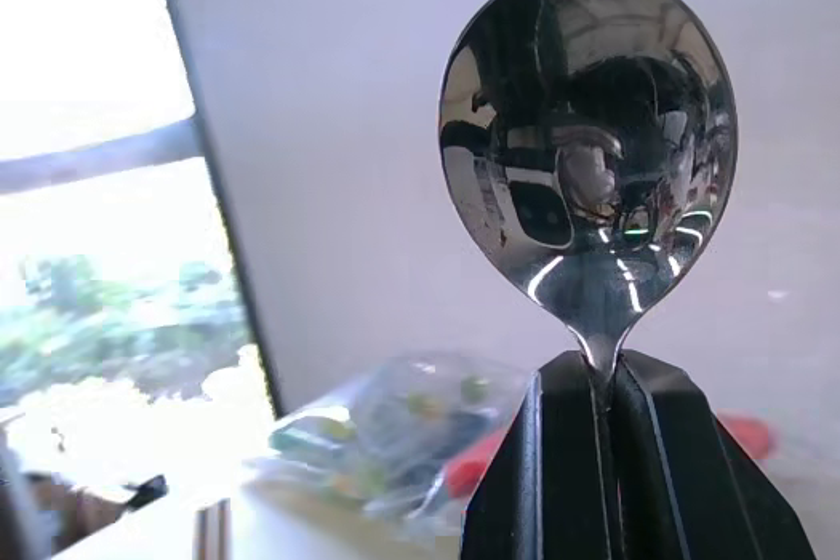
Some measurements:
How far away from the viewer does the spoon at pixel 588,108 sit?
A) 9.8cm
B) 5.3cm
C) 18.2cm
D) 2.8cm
A
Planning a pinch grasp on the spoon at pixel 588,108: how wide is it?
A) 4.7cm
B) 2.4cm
A
